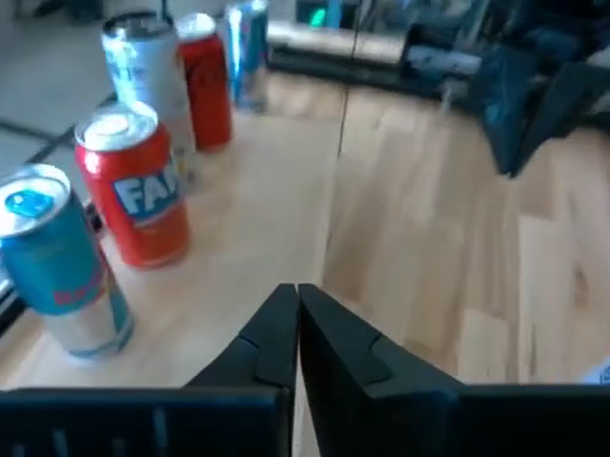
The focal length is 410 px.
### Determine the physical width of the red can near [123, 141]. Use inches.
2.4

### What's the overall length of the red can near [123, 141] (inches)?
4.9

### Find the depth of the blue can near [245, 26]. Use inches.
19.9

